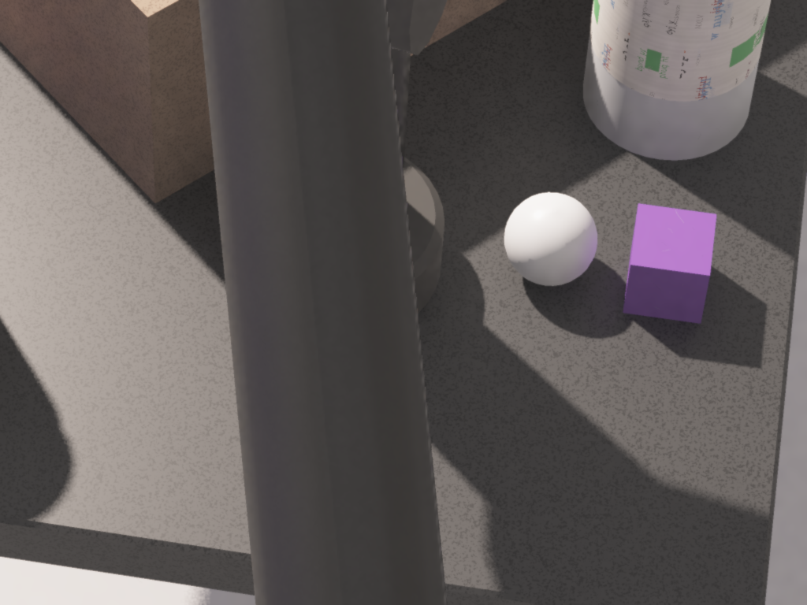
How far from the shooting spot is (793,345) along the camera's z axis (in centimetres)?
219.3

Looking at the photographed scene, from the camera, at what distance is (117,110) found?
1326 mm

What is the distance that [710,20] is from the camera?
1299 millimetres

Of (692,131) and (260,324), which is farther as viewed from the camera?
(692,131)

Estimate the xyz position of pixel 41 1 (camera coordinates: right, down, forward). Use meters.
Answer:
(-0.157, -0.131, 1.334)

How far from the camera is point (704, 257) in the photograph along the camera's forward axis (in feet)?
4.248

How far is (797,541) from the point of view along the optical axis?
6.864ft

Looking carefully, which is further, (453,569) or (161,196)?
(161,196)

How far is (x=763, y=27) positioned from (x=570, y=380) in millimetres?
179

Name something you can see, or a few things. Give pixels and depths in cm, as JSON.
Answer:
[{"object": "ball", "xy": [551, 239], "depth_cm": 129.5}]

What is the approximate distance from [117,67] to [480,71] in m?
0.184

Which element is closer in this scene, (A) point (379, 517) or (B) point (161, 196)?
(A) point (379, 517)

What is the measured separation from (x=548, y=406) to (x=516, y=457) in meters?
0.030

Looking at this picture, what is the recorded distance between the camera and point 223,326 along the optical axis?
51.39 inches

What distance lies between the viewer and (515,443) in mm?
1274

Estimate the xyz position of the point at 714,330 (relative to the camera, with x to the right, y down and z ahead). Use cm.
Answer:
(13.3, 1.2, 131.4)

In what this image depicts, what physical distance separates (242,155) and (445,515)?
0.428 m

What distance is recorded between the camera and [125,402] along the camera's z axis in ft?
4.197
